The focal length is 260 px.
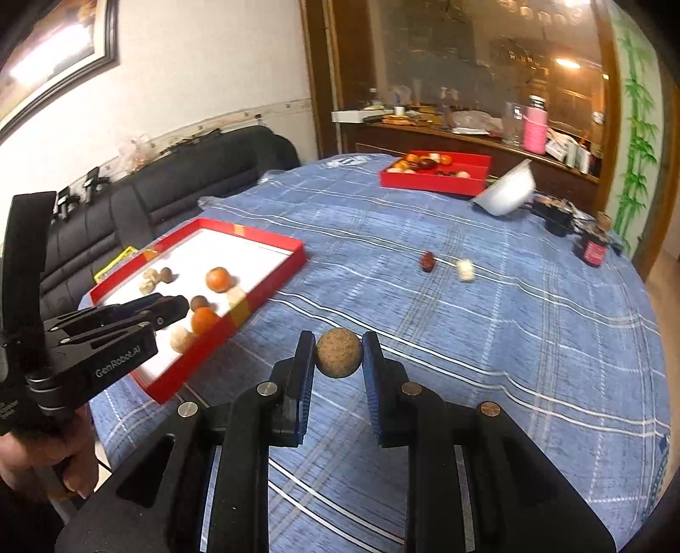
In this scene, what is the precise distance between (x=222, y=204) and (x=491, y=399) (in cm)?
61.5

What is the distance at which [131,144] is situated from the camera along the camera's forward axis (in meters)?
0.887

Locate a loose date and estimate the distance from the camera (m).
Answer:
(427,260), 0.310 m

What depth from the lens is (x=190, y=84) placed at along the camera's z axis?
3.295 feet

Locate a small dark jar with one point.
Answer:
(594, 246)

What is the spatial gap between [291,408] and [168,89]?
65.32 inches

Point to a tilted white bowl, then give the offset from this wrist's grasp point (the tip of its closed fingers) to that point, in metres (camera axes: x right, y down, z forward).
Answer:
(508, 191), offset (0.283, -0.179, 0.219)

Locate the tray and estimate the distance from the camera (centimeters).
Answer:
(272, 246), 37.7 centimeters

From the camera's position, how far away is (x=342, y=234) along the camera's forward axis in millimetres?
398

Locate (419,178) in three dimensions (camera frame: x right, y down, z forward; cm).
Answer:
(17.6, -20.8, 50.3)

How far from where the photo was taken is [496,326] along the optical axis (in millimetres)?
233

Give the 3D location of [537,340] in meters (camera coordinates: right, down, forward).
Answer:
(0.211, 0.066, 0.208)

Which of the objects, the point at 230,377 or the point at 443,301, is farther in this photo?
the point at 443,301

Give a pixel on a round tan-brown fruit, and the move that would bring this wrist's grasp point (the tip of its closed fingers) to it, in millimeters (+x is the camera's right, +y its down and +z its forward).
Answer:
[338, 353], offset (0, -5, -25)

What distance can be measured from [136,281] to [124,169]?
112.6cm

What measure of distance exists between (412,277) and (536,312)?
6.40 inches

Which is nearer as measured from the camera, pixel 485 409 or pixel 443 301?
pixel 485 409

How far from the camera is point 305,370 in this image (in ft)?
0.284

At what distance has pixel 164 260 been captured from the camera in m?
0.385

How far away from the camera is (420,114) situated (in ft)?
2.951

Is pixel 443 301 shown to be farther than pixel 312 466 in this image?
Yes

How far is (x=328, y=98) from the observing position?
4.240ft
